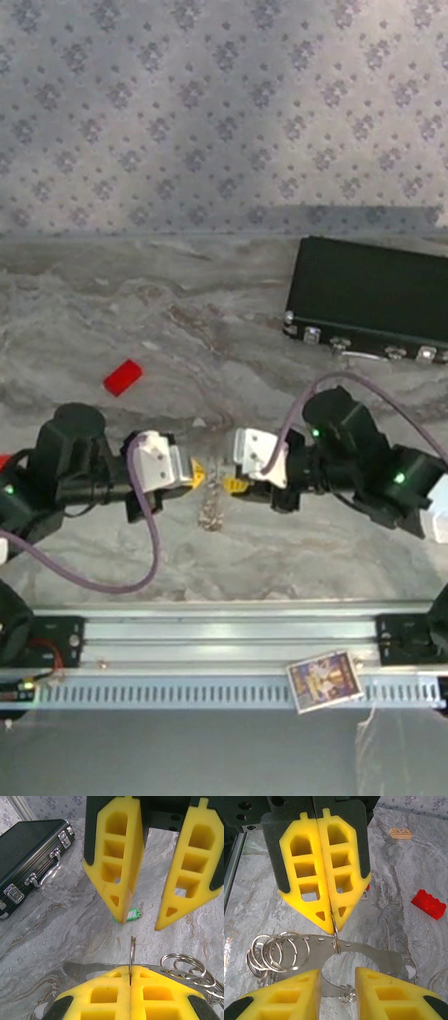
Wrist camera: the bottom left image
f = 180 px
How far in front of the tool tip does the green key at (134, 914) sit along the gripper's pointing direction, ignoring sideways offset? approx. 217 millimetres
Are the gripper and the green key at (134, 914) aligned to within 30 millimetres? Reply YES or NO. NO
